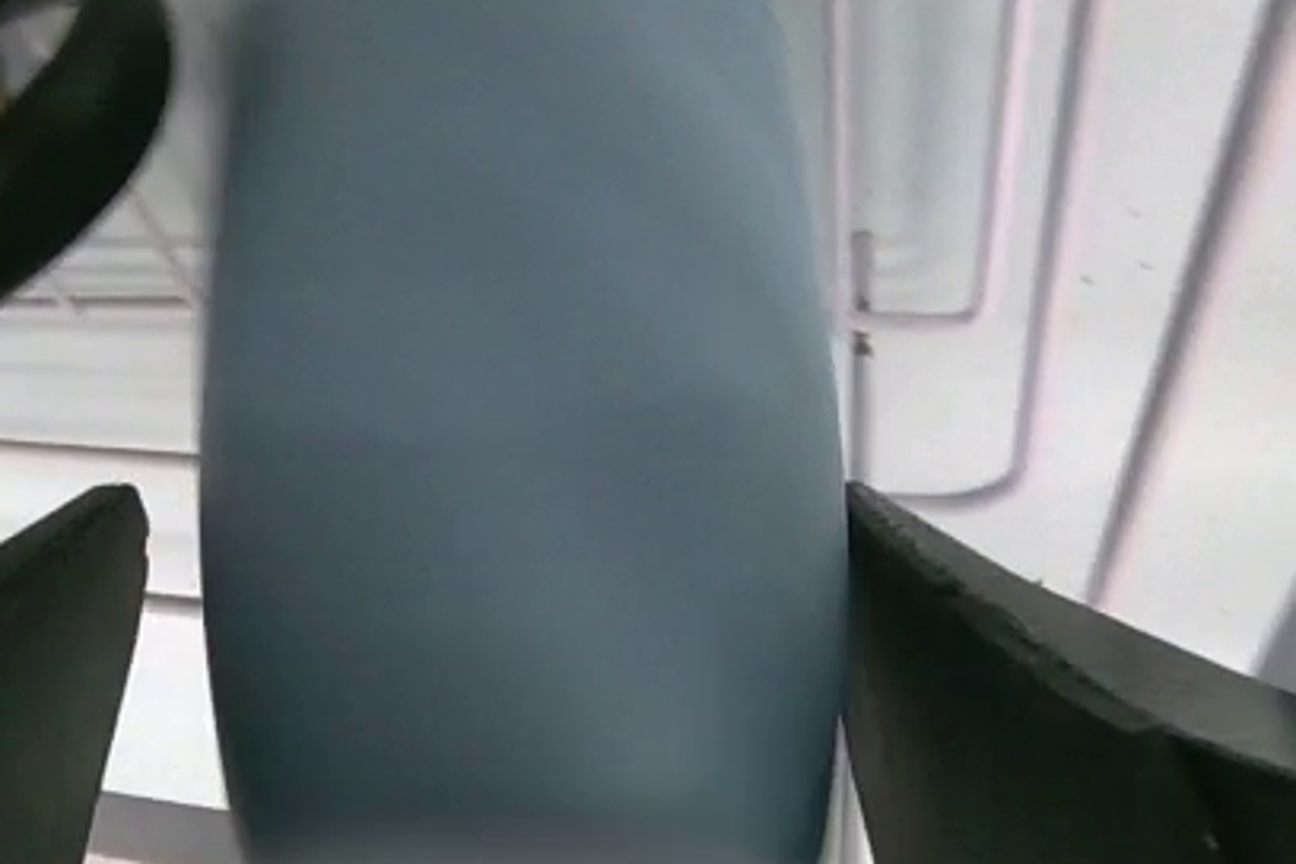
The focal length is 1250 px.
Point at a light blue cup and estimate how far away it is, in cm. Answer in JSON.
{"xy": [522, 462], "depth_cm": 11.0}
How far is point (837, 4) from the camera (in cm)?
17.8
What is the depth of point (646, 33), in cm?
13.4
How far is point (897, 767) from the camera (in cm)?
12.0
